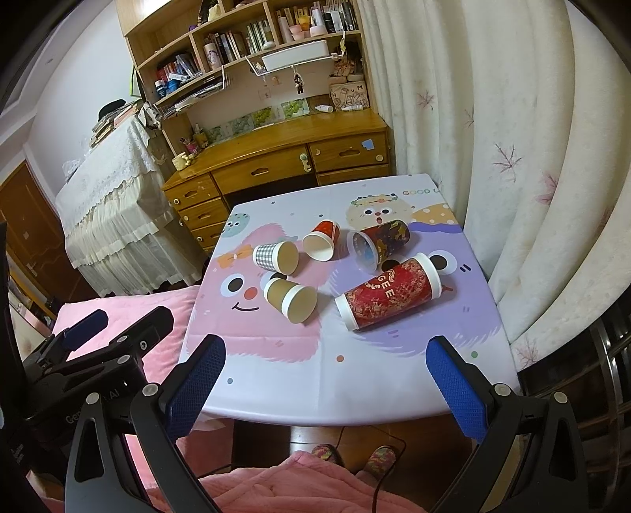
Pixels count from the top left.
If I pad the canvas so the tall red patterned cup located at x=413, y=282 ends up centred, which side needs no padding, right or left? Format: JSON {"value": "left"}
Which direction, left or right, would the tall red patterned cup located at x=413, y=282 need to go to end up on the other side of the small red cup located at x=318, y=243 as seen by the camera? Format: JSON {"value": "left"}
